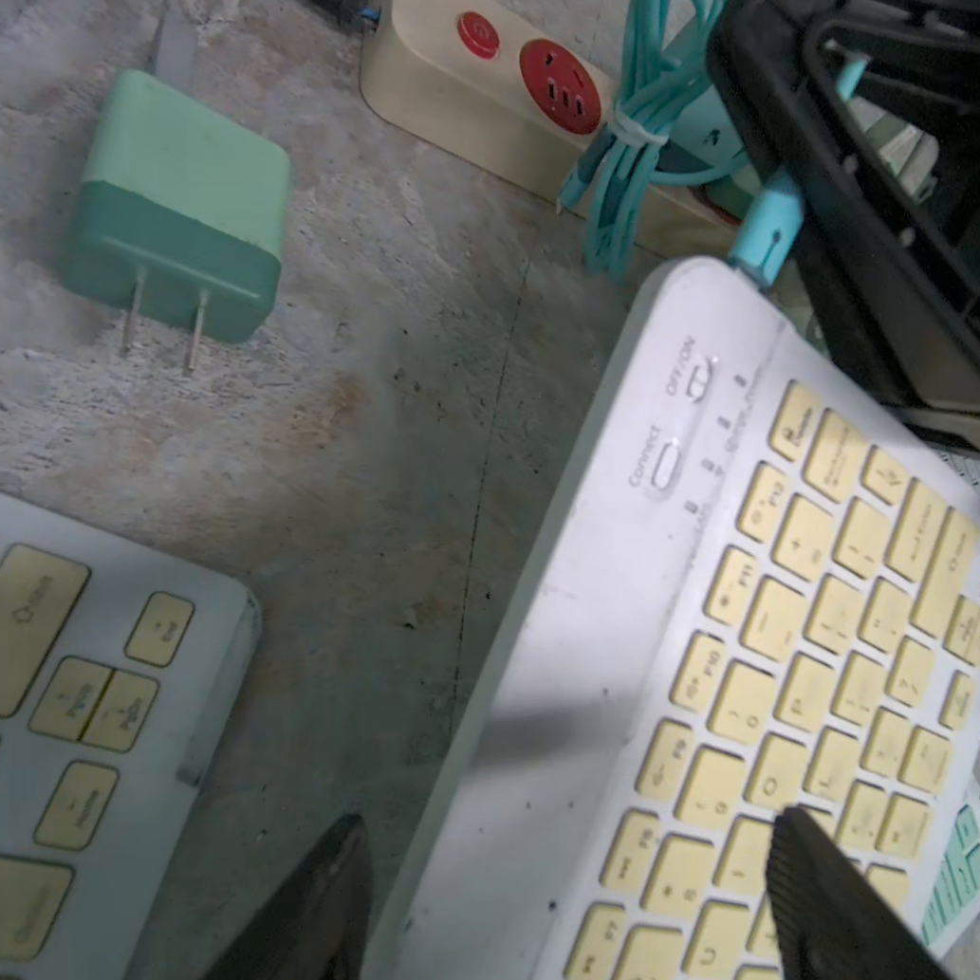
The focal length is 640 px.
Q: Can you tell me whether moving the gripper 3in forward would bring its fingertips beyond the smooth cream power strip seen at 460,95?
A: no
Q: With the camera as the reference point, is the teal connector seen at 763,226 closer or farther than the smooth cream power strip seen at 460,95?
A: closer
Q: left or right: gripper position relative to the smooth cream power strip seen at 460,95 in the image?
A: right
